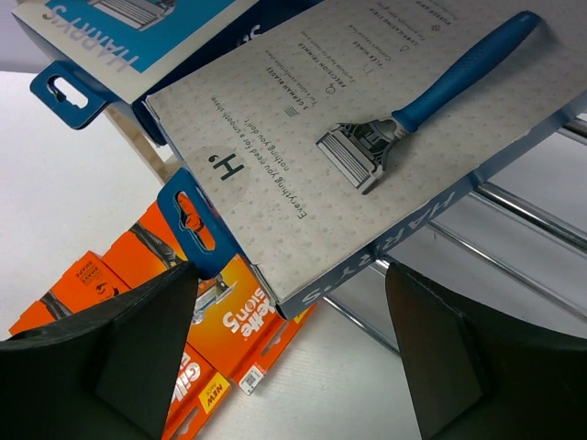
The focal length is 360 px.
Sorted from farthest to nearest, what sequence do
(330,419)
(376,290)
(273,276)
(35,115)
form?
(35,115) > (376,290) > (330,419) > (273,276)

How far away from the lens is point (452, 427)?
85 millimetres

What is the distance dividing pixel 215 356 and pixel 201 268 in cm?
19.1

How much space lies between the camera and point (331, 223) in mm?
128

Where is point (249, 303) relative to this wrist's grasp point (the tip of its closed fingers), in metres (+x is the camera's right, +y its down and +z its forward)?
(-0.034, 0.057, 0.173)

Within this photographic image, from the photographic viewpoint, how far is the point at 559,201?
0.360 m

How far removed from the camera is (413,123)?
142 millimetres

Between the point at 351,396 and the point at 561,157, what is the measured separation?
0.330 m

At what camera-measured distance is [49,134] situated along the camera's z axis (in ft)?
1.507

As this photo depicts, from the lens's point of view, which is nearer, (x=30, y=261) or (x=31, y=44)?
(x=30, y=261)

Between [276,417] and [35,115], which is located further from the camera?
[35,115]

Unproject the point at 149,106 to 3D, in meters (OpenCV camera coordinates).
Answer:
(-0.063, -0.049, 0.158)

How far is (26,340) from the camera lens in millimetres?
68

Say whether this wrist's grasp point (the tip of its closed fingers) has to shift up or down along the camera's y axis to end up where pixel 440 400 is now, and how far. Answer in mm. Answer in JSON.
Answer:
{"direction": "down", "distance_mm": 28}

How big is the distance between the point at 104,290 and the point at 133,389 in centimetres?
28.2

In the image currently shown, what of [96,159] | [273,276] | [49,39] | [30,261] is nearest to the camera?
[273,276]

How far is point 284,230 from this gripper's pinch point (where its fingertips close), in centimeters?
2.6

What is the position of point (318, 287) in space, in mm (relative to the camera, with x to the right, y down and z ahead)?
(9, 24, 127)

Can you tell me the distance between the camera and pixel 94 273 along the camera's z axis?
0.346 meters

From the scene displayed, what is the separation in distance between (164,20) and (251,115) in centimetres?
8.3

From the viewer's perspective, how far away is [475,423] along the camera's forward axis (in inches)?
2.94

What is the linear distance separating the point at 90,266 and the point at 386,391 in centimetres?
29.8

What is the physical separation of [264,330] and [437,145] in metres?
0.227

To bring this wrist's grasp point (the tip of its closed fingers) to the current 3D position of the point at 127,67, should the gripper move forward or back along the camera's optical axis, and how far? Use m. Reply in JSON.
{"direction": "forward", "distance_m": 0.023}

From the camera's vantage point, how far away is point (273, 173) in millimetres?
139

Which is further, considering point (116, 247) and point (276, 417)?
point (116, 247)

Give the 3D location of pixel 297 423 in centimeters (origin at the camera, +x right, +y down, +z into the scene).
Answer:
(0.5, 17.2, 30.1)
